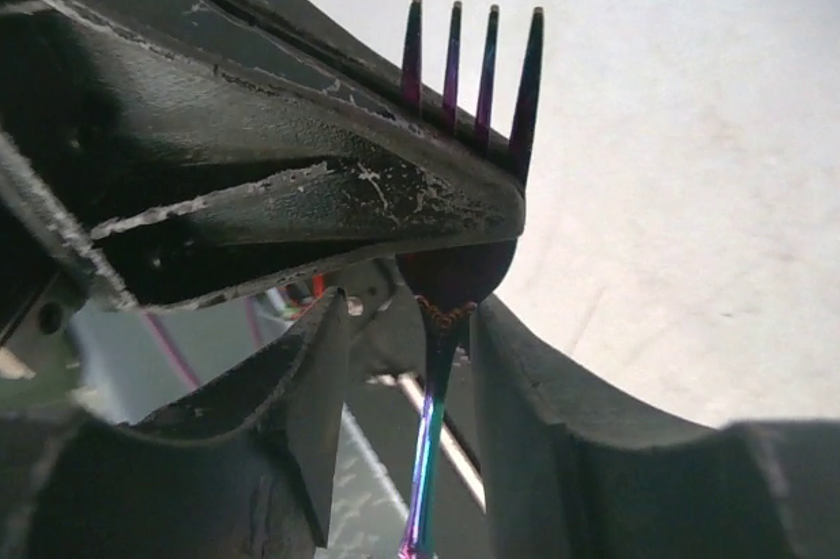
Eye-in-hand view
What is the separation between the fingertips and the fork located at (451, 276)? 2.4 cm.
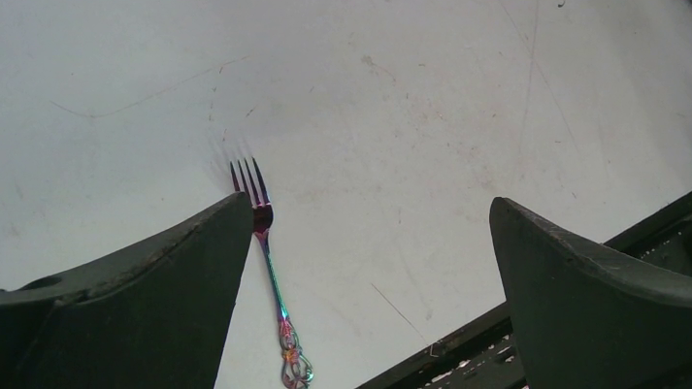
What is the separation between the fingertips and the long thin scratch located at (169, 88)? 29.5 cm.
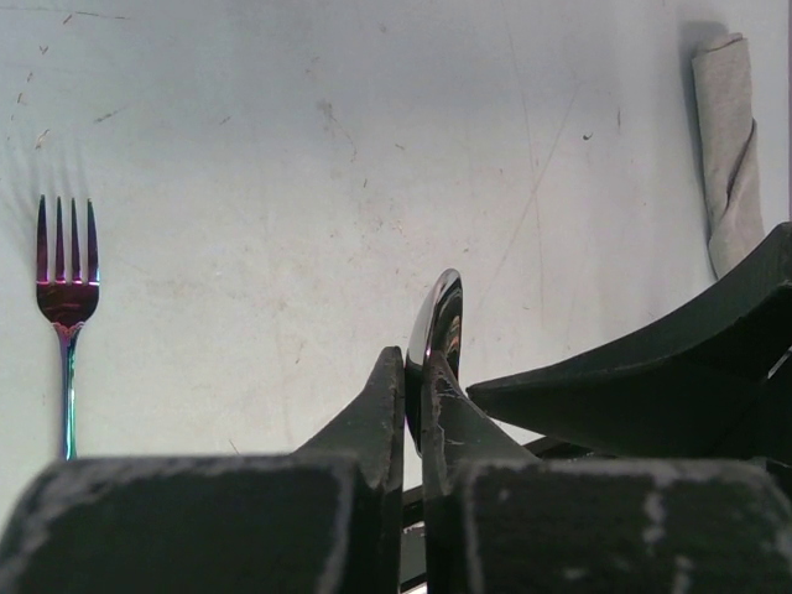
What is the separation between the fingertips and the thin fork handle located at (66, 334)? 21.7 cm.
